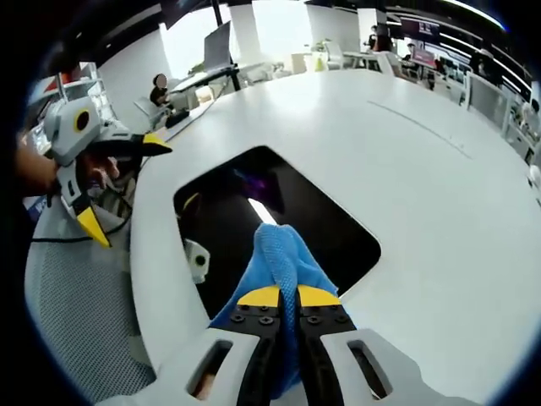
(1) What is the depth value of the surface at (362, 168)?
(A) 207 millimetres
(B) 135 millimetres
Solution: A
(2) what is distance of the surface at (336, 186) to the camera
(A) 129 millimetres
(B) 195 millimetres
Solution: B
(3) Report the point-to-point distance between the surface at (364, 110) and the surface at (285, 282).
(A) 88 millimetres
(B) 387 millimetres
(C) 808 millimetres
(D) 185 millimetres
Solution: B
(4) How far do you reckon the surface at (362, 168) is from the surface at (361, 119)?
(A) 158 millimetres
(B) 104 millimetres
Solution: A
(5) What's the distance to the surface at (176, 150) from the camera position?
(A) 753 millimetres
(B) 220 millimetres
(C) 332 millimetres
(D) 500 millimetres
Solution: C
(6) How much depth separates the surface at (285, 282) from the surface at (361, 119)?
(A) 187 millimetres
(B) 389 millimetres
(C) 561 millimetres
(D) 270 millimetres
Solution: A
